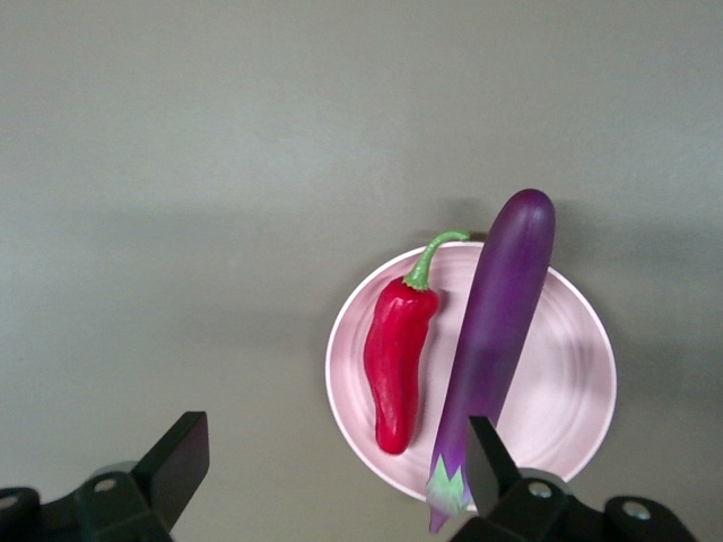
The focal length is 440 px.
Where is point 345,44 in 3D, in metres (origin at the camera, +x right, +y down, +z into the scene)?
(-0.014, -0.167, 0.314)

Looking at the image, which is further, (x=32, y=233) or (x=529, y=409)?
(x=32, y=233)

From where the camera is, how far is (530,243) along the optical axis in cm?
24.3

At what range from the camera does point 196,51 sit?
1.116 ft

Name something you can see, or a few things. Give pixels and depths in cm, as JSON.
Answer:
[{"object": "pink plate", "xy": [564, 373], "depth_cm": 31.1}]

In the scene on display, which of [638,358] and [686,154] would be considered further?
[638,358]

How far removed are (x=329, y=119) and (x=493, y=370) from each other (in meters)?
0.213

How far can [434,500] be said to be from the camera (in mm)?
303

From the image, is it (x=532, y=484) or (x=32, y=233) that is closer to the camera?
(x=532, y=484)

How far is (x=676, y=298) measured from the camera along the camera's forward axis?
0.958 feet

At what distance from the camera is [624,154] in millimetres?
285

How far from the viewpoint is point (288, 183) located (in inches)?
13.44

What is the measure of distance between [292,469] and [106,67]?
0.376 metres

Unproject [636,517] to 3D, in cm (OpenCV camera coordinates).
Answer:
(5.8, 5.2, 9.3)

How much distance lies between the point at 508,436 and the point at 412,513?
11.1 centimetres

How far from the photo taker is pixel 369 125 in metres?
0.319

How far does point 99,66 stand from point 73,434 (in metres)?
0.351

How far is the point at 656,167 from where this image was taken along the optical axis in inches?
11.09
